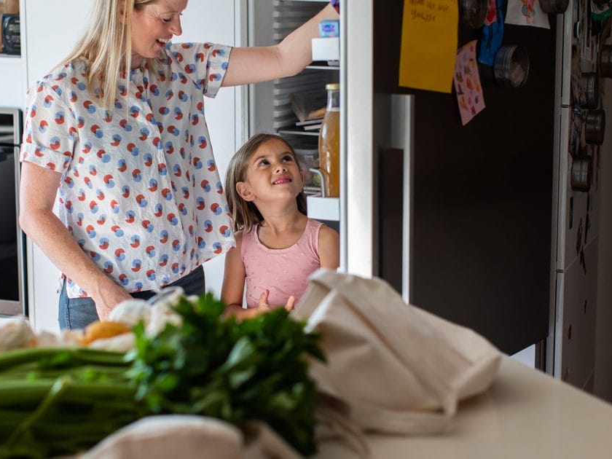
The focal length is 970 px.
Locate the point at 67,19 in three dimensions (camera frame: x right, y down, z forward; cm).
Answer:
(-76, -67, 305)

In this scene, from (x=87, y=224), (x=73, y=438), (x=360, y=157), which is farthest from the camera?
(x=87, y=224)

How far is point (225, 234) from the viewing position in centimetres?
232

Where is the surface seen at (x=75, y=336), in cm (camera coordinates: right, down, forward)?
(-26, 12, 110)

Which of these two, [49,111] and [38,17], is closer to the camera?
[49,111]

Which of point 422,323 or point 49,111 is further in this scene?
point 49,111

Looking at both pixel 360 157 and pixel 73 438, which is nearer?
pixel 73 438

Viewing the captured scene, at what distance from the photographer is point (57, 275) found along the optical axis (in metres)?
3.19

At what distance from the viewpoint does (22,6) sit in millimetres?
3065

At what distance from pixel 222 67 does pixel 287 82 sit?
600 millimetres

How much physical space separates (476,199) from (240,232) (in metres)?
0.67

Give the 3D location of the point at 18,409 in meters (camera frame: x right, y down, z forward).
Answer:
(-0.26, 0.17, 0.88)

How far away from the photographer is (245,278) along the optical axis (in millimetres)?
2480

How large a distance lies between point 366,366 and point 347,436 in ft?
0.29

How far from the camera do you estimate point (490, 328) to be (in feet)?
7.48

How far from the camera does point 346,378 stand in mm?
1033

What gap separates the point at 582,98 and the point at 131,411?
216 cm

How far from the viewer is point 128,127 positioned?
2119 millimetres

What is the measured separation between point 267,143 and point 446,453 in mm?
1547

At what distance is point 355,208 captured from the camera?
1.76 metres

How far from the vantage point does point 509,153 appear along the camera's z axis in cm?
229

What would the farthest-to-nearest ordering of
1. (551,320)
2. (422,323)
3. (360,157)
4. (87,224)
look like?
(551,320), (87,224), (360,157), (422,323)

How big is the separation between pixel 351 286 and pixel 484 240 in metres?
1.13
